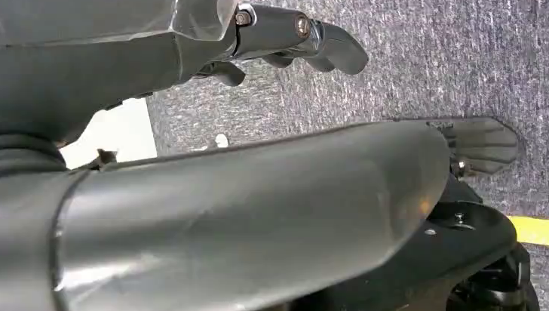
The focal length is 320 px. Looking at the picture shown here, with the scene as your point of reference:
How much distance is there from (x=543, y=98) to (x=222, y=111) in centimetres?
69.9

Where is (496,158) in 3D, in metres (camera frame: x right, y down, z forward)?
(0.357, 0.005, 0.503)

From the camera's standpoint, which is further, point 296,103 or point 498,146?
point 296,103

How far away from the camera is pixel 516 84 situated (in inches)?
18.75

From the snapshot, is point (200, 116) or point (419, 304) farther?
point (200, 116)

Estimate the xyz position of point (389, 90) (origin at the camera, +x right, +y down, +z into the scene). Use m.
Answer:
(0.218, -0.122, 0.601)

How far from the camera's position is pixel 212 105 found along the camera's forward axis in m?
0.92

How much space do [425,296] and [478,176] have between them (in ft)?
1.50

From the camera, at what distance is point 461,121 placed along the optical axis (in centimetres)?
52.2

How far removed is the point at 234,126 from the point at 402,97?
456 millimetres

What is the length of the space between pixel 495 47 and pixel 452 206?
38.0cm

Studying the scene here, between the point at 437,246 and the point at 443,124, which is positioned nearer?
the point at 437,246

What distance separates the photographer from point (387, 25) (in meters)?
0.57

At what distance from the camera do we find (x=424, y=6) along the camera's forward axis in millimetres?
527

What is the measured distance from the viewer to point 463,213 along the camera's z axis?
232 mm

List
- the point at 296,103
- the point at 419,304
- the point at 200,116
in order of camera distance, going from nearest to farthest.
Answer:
the point at 419,304 < the point at 296,103 < the point at 200,116

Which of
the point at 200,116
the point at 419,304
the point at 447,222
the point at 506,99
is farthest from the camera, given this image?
the point at 200,116

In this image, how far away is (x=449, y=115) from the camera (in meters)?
0.55

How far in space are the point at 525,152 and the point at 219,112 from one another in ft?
2.29

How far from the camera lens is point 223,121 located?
90.3 centimetres

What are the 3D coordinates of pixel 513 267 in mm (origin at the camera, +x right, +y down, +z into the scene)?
(141, 66, 185)

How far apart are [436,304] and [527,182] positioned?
1.537 feet

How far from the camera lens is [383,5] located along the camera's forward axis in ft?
1.86
